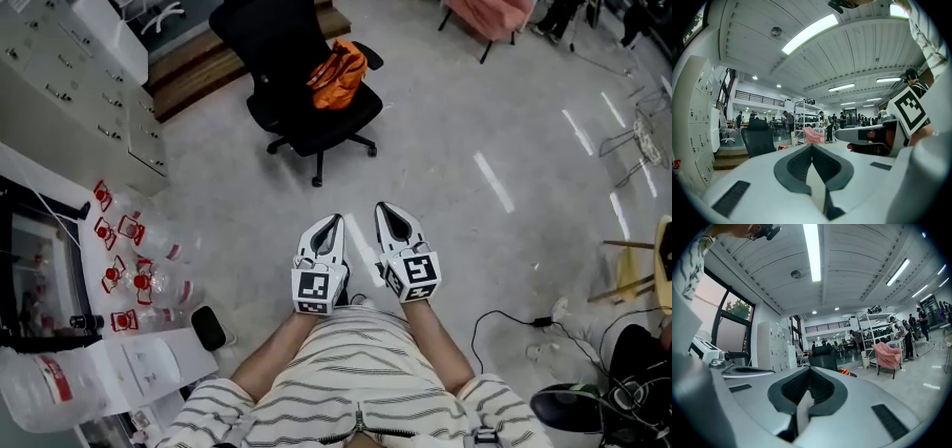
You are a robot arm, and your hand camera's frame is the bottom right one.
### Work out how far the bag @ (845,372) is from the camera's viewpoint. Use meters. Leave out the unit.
0.691

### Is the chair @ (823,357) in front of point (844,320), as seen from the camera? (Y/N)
Y

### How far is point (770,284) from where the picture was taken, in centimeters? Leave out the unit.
141.6

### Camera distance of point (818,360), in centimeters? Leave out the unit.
115.1

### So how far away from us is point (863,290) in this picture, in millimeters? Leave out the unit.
1932

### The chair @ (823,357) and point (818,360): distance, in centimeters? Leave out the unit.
11.3

